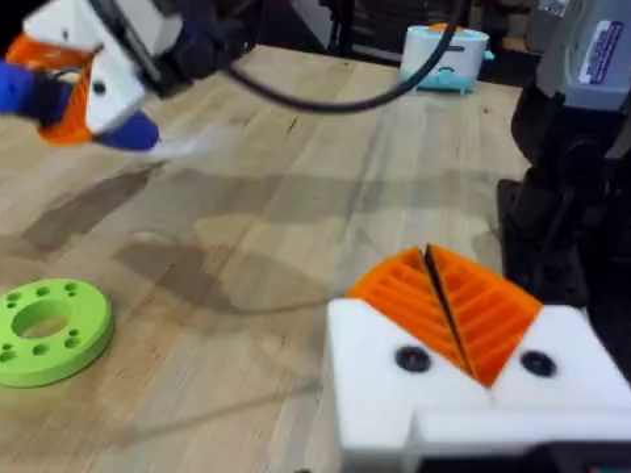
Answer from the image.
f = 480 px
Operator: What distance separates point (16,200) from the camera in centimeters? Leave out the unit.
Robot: 47.4
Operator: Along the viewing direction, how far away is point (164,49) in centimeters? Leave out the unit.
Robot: 32.0
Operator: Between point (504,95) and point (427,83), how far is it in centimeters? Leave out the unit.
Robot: 14.6
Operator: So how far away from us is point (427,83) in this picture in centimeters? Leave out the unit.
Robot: 81.0
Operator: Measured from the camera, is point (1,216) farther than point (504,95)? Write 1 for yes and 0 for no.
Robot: 0
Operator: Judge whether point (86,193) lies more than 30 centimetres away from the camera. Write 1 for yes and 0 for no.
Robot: 1
